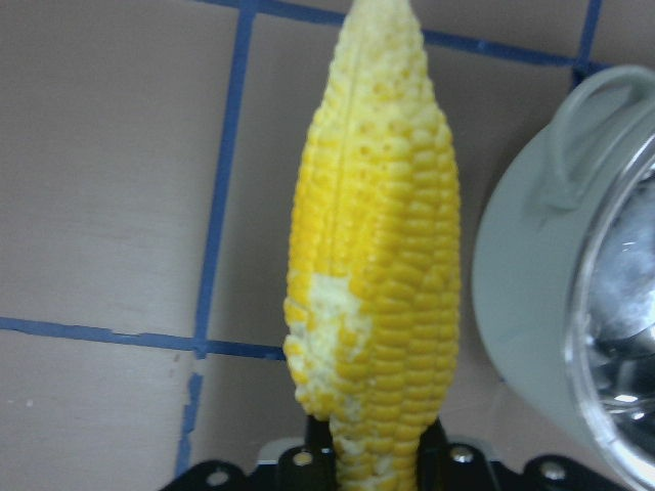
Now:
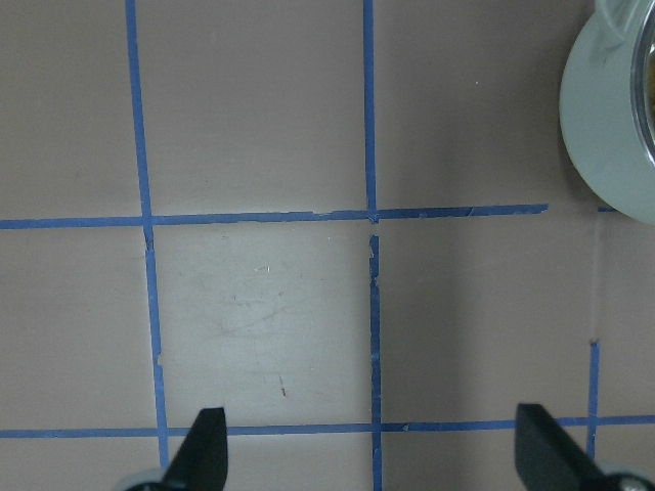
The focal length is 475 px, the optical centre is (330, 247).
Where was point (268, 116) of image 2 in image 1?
[58, 180]
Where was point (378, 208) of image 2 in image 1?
[210, 337]
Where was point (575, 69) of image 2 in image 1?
[503, 208]
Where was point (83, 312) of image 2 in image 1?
out of view
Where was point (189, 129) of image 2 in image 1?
out of view
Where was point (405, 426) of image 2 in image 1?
out of view
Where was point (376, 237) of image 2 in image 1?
[199, 376]
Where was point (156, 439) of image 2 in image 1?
out of view
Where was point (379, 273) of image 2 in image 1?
[198, 427]
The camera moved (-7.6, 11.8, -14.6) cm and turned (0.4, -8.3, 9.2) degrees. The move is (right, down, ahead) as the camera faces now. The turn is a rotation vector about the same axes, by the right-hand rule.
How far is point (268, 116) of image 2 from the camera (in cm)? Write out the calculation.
Match in image 1: (58, 180)
Lens distortion: small
Corrected for the turn = (58, 180) rotated by (-0.4, 8.3, -9.2) degrees = (137, 224)
Parallax in x = 137 - 268 = -131 px
Pixels from centre = 137 - 330 = -193 px
Depth = (focal length * move right - pixels from centre * move ahead) / parallax = (475 * (-7.6) - (-193) * (-14.6)) / (-131) = (-3610 - 2817.8) / (-131) = -6427.8 / (-131) = 49.1 cm
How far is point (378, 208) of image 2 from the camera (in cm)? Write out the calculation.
Match in image 1: (210, 337)
Lens distortion: small
Corrected for the turn = (210, 337) rotated by (-0.4, 8.3, -9.2) degrees = (296, 351)
Parallax in y = 351 - 208 = 143 px
Pixels from centre = 351 - 247 = 104 px
Depth = (focal length * move down - pixels from centre * move ahead) / parallax = (475 * 11.8 - 104 * (-14.6)) / 143 = (5605 - (-1518.4)) / 143 = 7123.4 / 143 = 49.8 cm
